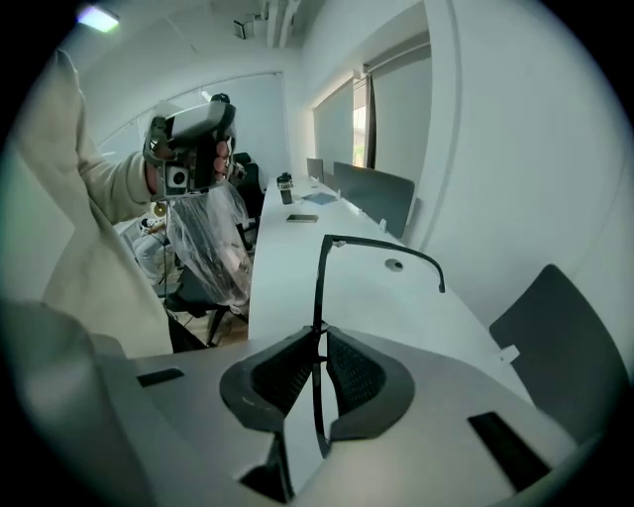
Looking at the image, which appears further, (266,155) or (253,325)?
(266,155)

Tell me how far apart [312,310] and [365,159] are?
46.15 inches

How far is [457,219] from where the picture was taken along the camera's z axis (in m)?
0.397

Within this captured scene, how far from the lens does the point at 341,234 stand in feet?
2.159

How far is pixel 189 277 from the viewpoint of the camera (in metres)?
0.768

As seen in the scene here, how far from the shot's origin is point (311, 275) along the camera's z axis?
1.513 ft

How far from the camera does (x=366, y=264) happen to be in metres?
0.497

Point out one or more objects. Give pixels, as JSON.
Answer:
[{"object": "glasses", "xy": [320, 296]}]

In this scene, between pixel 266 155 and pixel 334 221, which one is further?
pixel 266 155

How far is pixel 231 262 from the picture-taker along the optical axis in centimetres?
68.8

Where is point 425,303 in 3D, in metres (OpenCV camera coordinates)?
(0.297, 0.142, 0.360)

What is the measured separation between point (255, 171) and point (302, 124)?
99.1cm

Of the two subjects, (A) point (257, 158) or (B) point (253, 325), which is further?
(A) point (257, 158)

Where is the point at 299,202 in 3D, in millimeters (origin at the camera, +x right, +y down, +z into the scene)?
(-144, -355, 1005)

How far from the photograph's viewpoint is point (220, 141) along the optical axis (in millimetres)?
138

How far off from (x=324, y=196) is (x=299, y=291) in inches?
34.02

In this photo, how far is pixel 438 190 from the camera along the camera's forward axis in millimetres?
421

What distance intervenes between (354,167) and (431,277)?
69.6 centimetres
